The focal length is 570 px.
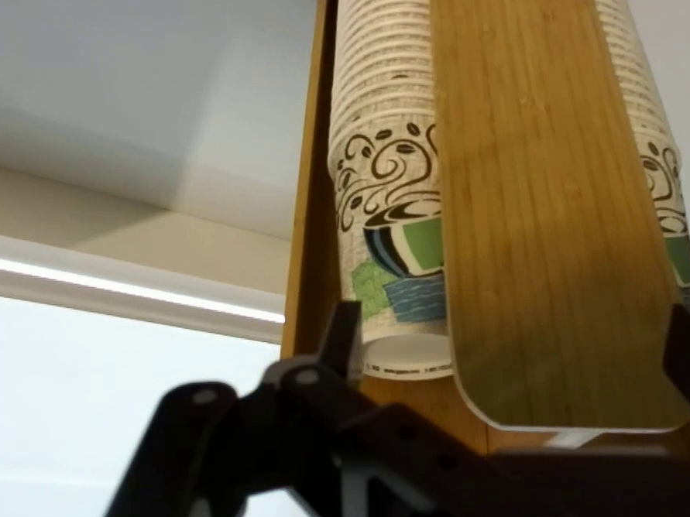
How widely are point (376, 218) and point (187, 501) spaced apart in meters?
0.18

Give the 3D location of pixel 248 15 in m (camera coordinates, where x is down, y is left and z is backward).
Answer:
(-0.247, 0.096, -0.591)

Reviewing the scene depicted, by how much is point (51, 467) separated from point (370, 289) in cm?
78.7

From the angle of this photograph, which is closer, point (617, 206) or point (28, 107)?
point (617, 206)

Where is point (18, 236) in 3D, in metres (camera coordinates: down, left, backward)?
(-0.029, 0.437, -0.818)

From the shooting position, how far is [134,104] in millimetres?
715

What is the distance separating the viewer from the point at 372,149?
10.92 inches

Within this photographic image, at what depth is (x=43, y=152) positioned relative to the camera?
0.81 m

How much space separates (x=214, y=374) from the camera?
36.41 inches

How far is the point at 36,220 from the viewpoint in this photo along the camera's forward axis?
2.736 feet

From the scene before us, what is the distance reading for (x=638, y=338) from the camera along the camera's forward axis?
0.21 metres

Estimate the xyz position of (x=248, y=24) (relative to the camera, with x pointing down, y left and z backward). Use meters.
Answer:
(-0.241, 0.098, -0.600)

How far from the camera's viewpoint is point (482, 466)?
0.270 ft

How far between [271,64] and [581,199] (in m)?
0.48

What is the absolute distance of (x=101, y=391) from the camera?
86.5cm

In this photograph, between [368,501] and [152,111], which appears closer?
[368,501]

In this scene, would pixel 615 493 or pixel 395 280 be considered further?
pixel 395 280

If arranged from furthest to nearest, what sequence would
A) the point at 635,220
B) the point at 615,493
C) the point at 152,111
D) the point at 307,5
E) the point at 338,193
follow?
the point at 152,111
the point at 307,5
the point at 338,193
the point at 635,220
the point at 615,493

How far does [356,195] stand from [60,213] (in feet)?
2.32

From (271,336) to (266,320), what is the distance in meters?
0.03

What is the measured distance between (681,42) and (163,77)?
0.57m

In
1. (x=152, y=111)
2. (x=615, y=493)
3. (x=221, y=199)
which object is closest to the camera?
(x=615, y=493)

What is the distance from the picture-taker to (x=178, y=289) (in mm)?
876
